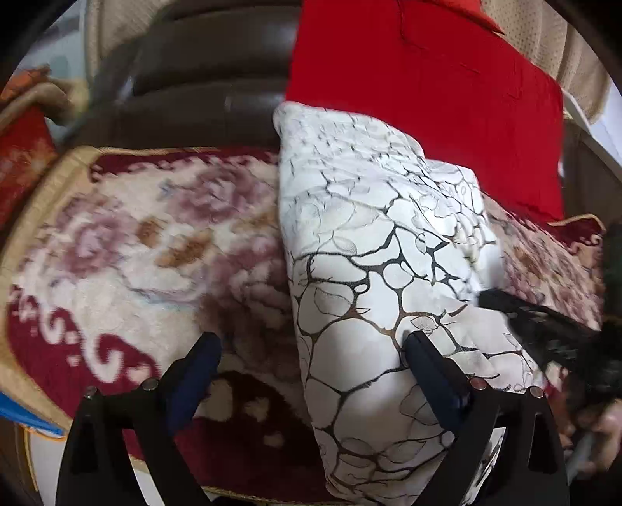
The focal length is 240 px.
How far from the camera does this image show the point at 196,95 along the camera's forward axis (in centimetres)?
46.3

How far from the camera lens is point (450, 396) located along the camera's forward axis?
2.66 inches

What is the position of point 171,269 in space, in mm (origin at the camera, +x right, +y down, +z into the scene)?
(-142, 0, 222)

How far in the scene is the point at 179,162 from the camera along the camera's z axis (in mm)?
360

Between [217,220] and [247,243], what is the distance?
0.187 feet

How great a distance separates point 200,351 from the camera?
0.096m

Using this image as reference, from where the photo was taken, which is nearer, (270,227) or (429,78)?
(270,227)

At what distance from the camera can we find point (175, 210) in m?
0.278

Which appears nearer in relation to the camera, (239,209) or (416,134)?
(239,209)

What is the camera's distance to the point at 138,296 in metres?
0.199

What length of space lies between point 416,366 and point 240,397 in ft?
0.435

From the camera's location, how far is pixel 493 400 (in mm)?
56

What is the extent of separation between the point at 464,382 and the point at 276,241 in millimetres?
220

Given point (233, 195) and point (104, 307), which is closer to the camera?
point (104, 307)

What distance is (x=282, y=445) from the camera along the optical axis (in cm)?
14.5

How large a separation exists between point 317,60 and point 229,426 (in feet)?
2.249

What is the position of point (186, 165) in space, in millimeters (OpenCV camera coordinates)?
(-212, -179, 353)

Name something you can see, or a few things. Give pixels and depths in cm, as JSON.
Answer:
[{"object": "floral blanket", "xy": [128, 241], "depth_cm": 24.0}, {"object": "red cloth", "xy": [424, 89], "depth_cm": 43.9}]
